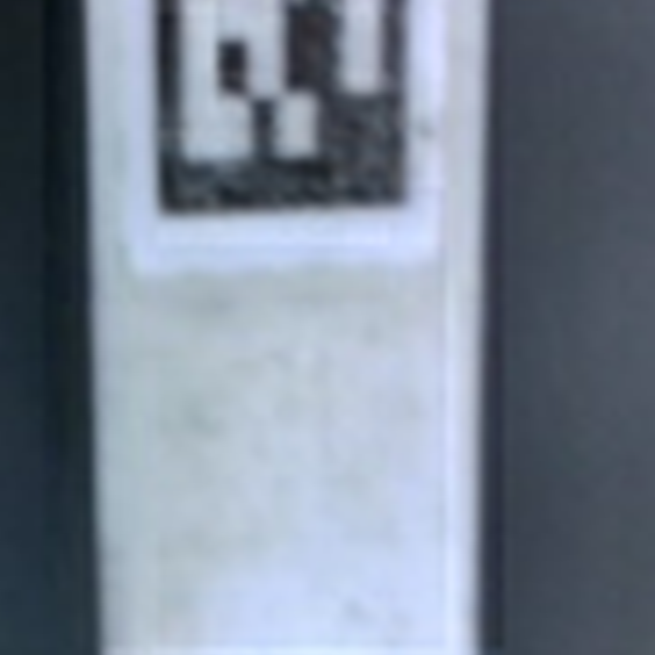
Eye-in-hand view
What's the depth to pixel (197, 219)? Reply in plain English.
The z-distance from the camera to pixel (197, 219) is 8.7 cm.
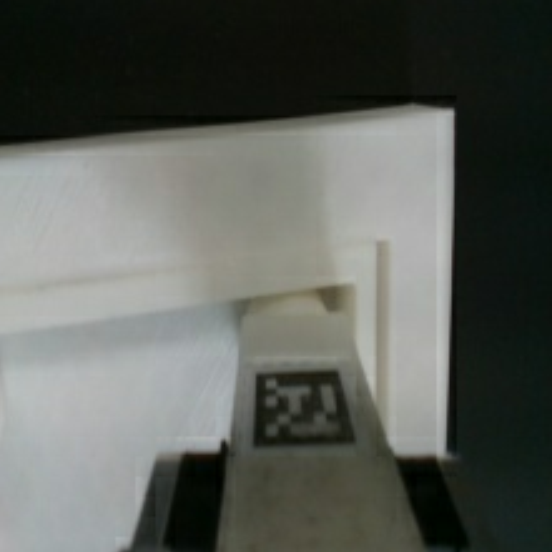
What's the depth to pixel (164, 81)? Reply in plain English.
The z-distance from the camera to pixel (164, 81) is 13.0 cm.
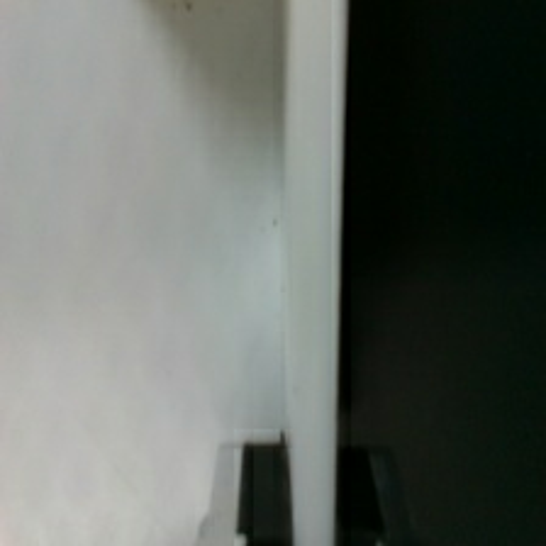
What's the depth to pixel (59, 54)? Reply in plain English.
The z-distance from the camera to pixel (59, 54) is 8.9 cm.
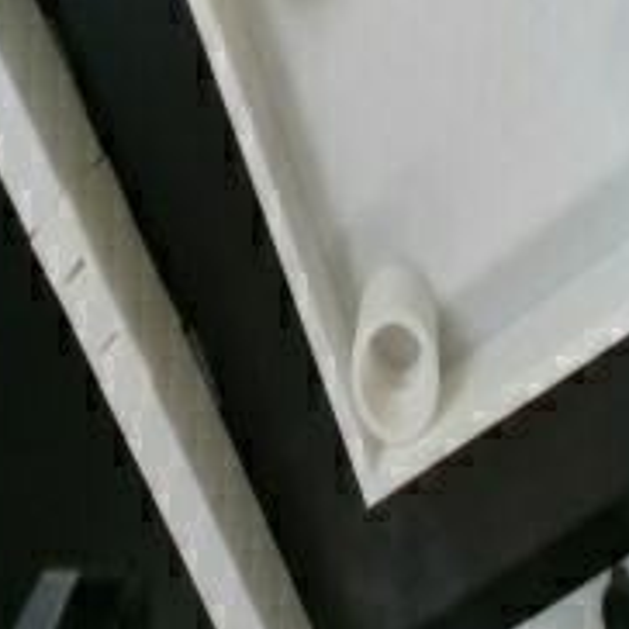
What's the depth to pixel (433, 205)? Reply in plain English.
The z-distance from the camera to pixel (433, 205) is 20.7 cm.
